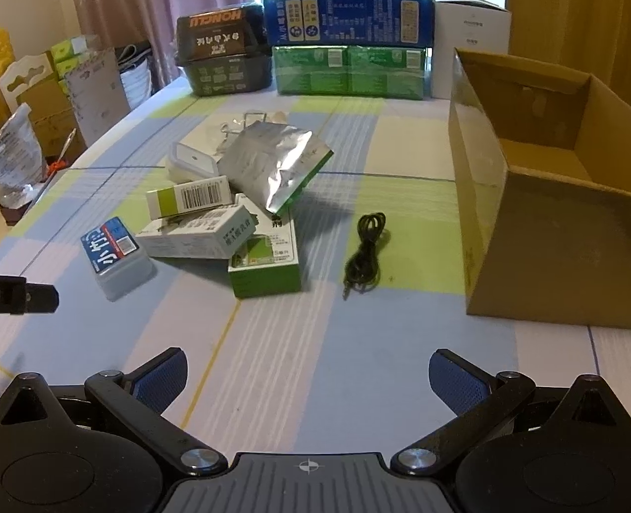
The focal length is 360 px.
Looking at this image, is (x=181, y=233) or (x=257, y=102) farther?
(x=257, y=102)

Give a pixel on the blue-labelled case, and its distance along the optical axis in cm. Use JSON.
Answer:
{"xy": [116, 256], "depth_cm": 30.0}

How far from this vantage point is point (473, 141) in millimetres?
282

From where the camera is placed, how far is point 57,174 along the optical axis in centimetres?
87.8

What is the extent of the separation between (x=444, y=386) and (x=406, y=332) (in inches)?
6.10

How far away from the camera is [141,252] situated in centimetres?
31.0

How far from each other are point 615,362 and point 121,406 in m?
0.325

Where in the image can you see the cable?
(363, 252)

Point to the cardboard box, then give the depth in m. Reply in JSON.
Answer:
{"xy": [571, 226], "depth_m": 0.191}

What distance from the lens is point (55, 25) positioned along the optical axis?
4.433ft

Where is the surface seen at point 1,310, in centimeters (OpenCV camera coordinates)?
(-15.9, 2.6, 13.6)

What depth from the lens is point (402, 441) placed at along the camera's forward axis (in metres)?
0.204

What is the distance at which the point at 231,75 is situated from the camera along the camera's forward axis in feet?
2.050

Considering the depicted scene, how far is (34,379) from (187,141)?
522 millimetres

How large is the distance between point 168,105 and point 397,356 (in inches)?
25.77

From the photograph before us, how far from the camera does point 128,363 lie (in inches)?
10.02

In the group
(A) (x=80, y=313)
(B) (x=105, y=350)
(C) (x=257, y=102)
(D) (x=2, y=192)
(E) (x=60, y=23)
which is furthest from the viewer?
(E) (x=60, y=23)

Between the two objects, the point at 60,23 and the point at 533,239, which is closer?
the point at 533,239

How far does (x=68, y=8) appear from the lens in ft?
4.379

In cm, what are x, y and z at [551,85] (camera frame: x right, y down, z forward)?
(32.0, -23.2, 39.1)
